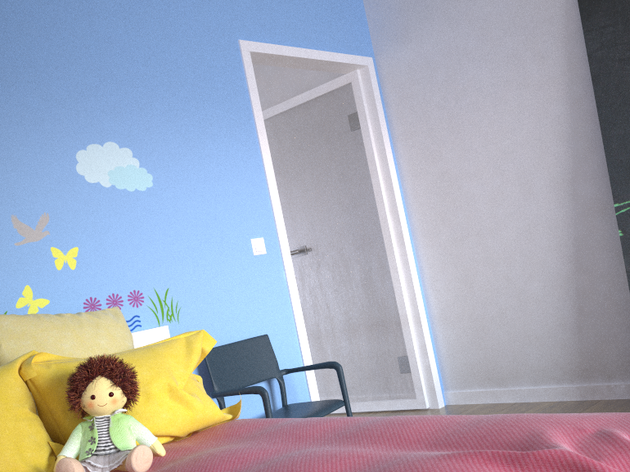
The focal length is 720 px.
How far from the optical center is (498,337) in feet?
13.1

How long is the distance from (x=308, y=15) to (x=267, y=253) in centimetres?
143

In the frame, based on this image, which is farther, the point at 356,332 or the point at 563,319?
the point at 356,332

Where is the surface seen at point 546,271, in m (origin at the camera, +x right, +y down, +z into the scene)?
(1.21, 0.19, 3.75)

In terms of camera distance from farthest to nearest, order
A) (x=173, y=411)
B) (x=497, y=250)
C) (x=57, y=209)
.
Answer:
1. (x=497, y=250)
2. (x=57, y=209)
3. (x=173, y=411)

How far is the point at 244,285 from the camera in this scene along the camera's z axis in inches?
133

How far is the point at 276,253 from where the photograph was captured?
3566mm

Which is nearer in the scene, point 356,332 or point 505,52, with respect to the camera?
point 505,52

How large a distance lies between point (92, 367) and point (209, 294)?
51.3 inches

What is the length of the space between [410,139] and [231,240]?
4.71ft

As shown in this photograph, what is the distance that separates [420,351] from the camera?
426 centimetres

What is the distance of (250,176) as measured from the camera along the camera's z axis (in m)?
3.55

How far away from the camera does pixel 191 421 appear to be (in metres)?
2.20

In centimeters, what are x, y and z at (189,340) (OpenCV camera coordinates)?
(-42, 35, 244)

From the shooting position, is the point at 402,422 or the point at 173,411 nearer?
the point at 402,422

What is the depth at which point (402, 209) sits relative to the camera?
4.31 m

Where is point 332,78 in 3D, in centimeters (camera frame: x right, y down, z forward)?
(11, -101, 468)

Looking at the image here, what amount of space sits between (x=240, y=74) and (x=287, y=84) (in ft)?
4.50

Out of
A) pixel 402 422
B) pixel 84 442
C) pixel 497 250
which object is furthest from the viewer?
pixel 497 250

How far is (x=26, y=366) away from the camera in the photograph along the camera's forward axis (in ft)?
6.75

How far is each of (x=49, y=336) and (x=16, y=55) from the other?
1.17 metres

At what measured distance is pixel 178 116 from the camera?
3318 mm

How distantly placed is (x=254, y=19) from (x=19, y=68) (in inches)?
52.6
